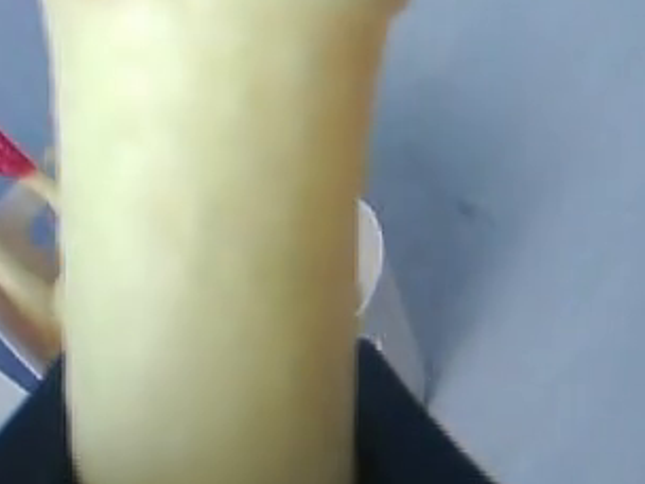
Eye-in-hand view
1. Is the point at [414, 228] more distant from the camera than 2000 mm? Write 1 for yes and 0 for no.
0
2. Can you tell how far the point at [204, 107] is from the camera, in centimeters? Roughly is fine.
7
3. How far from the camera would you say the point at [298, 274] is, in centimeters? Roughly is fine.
8
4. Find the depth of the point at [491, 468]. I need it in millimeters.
610
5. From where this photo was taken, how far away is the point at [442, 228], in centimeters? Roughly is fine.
71
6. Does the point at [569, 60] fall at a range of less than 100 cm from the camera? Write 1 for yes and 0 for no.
1
